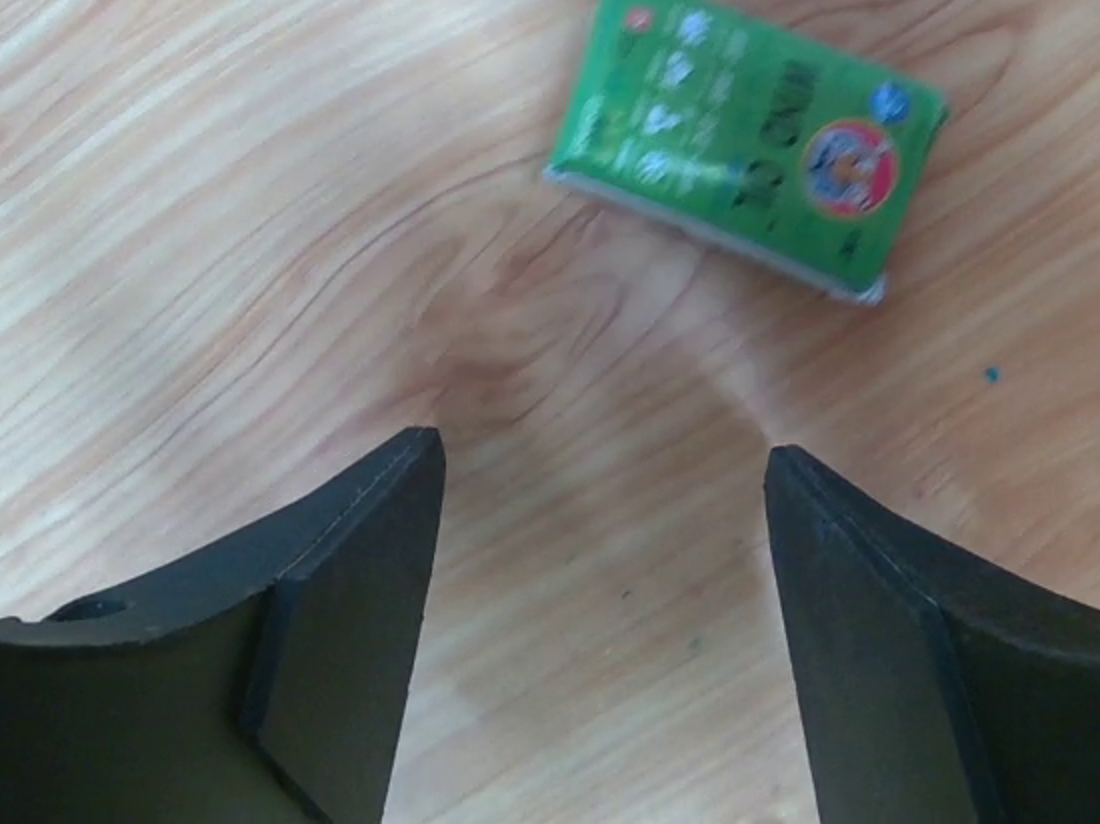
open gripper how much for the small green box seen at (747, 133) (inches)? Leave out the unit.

1.3

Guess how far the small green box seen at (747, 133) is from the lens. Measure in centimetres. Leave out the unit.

13.5

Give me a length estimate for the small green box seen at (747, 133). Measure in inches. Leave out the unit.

2.2

